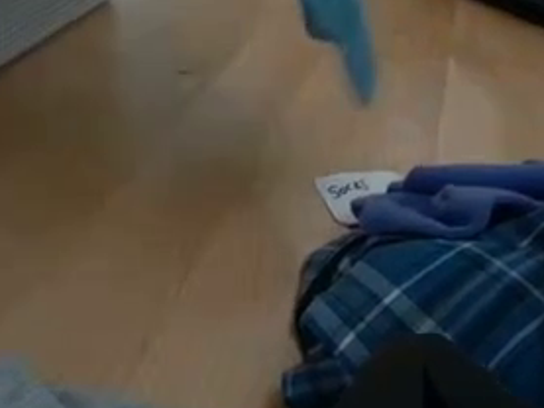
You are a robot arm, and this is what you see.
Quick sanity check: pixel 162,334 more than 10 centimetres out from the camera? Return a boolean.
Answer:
true
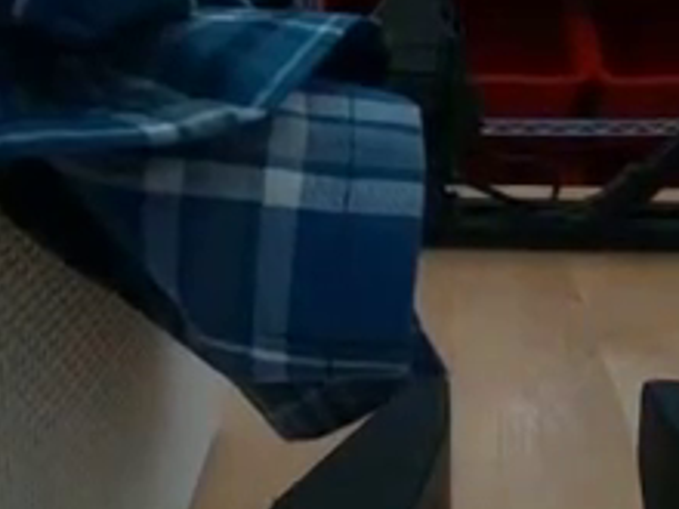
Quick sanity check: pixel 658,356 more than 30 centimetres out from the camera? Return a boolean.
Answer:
true
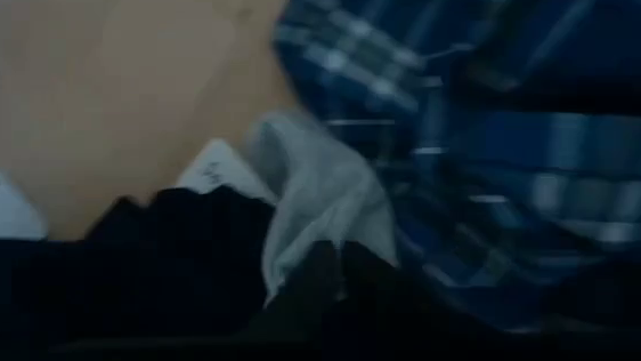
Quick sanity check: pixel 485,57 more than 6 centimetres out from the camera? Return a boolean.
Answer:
true
